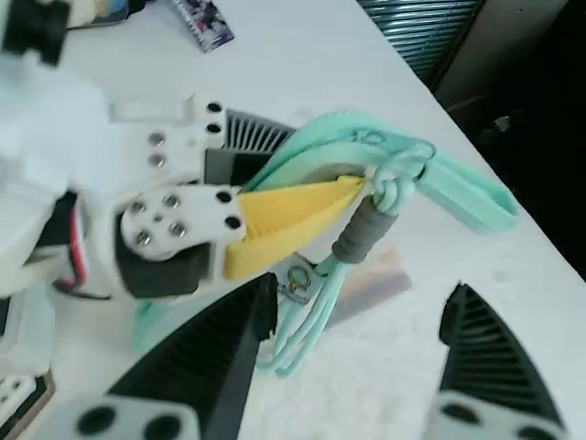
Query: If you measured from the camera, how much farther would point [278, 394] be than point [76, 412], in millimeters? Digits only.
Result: 249
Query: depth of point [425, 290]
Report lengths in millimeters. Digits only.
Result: 411
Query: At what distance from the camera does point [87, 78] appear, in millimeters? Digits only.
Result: 414
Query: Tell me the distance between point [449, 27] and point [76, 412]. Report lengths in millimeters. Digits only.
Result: 1349
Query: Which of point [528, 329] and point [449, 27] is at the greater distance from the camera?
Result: point [449, 27]
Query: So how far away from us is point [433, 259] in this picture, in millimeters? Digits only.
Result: 433
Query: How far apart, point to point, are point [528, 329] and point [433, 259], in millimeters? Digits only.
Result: 118
